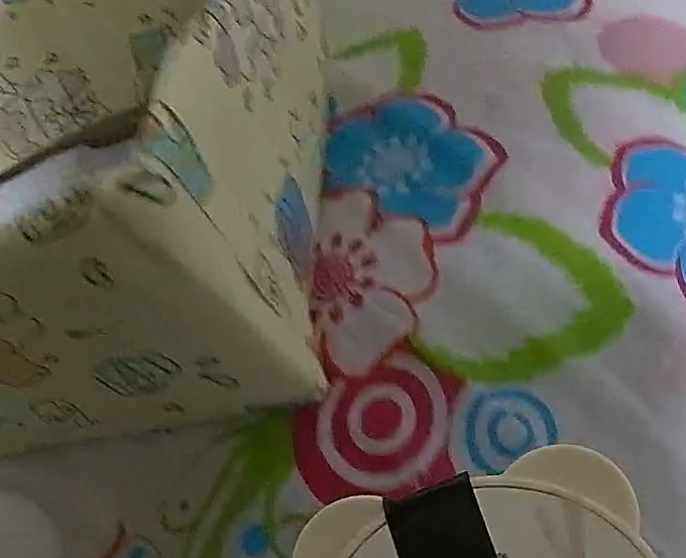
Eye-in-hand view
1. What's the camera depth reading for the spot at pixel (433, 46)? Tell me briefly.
Depth: 10.4 in.
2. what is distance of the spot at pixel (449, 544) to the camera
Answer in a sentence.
That's 4.1 in.
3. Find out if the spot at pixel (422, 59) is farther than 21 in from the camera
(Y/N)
N.
